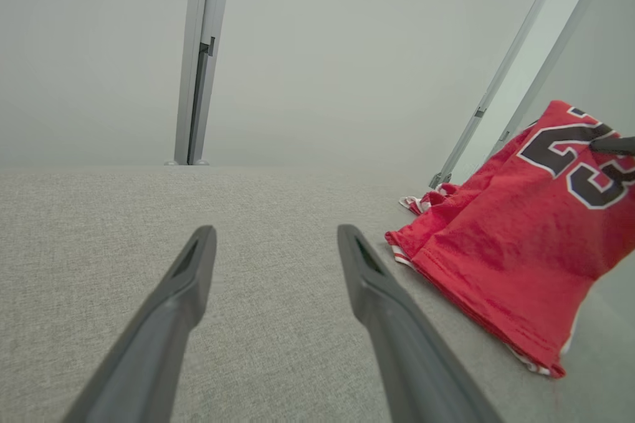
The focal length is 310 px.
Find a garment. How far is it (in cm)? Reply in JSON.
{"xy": [515, 246], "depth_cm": 26.3}
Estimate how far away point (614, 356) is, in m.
0.292
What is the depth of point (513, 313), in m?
0.251
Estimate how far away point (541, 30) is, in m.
0.881
